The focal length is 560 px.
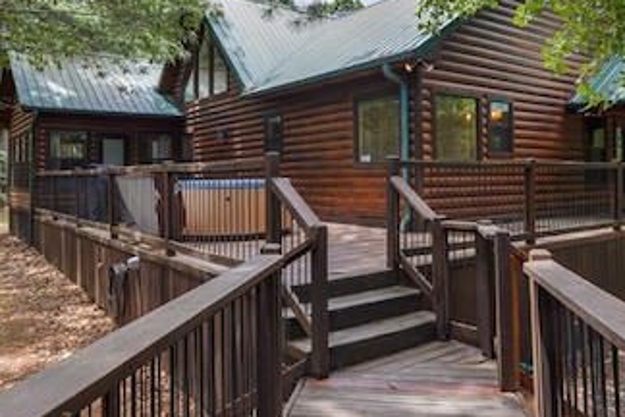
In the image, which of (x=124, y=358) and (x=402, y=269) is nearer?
(x=124, y=358)

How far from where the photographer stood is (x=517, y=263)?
4.64 meters

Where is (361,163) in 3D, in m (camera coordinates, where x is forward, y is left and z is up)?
(10.16, -0.92, 0.85)

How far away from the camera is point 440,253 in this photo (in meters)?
5.37

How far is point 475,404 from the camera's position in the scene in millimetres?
3911

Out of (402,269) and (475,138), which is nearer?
(402,269)

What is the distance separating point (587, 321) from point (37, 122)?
15452 mm

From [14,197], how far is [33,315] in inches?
417

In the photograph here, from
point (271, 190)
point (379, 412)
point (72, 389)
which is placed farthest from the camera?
point (271, 190)

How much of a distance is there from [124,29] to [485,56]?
250 inches

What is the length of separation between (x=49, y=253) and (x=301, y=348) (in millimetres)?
9877

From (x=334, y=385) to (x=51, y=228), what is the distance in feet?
32.0

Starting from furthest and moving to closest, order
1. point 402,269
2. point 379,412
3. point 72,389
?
1. point 402,269
2. point 379,412
3. point 72,389

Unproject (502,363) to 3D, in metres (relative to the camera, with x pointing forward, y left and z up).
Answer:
(4.10, -1.38, -1.10)

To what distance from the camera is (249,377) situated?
305cm

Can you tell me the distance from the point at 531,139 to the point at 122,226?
781cm

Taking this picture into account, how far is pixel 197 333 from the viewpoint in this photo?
2263 millimetres

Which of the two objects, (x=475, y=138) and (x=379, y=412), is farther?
(x=475, y=138)

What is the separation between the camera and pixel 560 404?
9.11 feet

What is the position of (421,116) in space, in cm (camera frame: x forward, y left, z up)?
(896, -180, 151)

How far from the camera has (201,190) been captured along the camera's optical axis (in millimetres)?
6852

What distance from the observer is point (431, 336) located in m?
5.32

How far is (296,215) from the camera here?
444 centimetres
